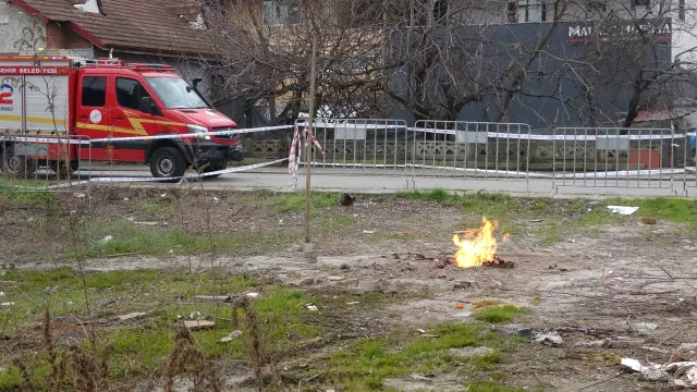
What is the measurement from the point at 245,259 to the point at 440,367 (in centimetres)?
520

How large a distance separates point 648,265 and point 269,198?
7485mm

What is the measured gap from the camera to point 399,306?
9.12 meters

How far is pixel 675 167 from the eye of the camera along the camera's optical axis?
18.3 m

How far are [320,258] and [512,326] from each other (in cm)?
414

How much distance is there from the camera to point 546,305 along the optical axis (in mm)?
9094

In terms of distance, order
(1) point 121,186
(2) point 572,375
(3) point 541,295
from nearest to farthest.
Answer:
(2) point 572,375, (3) point 541,295, (1) point 121,186

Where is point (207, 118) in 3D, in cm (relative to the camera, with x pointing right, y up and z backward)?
(-302, 166, -2100)

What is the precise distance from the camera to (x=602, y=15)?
985 inches

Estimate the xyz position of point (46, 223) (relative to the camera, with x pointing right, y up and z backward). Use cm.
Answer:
(-415, -38, -1349)

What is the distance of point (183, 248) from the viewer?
40.9 ft

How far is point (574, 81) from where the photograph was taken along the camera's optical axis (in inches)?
1016

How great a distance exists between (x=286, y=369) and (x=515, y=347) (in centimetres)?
179

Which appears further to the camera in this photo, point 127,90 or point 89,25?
point 89,25

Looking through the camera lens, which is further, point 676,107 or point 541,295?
point 676,107

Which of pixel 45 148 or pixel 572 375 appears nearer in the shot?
pixel 572 375

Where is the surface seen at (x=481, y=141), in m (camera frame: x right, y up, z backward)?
(2.53, 1.04, -18.61)

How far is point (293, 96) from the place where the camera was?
89.4 feet

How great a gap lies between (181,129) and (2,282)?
10.5m

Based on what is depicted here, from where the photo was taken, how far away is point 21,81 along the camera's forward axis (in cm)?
2131

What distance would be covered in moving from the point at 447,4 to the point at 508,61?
7.35 feet

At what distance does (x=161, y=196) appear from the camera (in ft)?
56.8

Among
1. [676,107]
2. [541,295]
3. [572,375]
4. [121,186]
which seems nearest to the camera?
[572,375]
